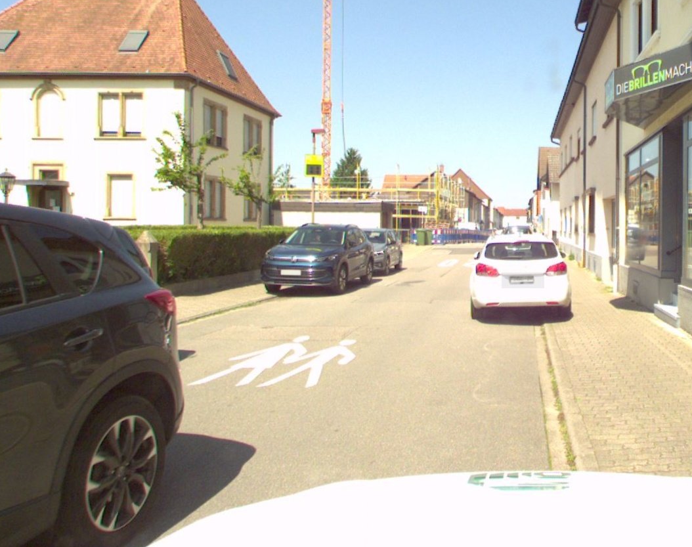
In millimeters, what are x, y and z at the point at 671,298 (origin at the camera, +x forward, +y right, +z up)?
(9963, 5582, -471)

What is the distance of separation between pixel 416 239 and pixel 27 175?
21085 millimetres

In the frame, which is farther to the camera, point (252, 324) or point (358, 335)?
point (252, 324)

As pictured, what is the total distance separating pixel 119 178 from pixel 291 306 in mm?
19578

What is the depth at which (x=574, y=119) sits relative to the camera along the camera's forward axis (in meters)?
27.3

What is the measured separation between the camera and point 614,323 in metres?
9.63

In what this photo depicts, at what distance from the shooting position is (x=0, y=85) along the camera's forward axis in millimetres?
31533

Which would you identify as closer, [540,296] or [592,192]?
[540,296]

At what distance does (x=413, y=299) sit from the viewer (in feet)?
46.9

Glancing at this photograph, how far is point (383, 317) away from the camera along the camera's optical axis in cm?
1149

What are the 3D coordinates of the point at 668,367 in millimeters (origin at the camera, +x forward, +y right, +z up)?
(6330, 3481, -1032)

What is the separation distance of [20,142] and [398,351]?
27.7 m

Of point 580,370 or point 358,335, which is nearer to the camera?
point 580,370

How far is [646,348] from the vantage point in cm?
734

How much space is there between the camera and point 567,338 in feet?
28.5

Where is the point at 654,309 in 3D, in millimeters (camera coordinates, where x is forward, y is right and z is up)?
(10057, 5294, -651)

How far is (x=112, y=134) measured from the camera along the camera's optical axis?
3056cm

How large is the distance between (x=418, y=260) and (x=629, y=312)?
62.5ft

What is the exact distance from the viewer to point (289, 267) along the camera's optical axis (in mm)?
15374

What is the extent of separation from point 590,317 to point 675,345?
3.13 metres

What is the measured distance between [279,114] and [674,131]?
3120 centimetres

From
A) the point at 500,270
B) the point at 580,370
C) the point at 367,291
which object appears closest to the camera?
the point at 580,370

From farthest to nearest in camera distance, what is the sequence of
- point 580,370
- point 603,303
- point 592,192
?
point 592,192 > point 603,303 > point 580,370
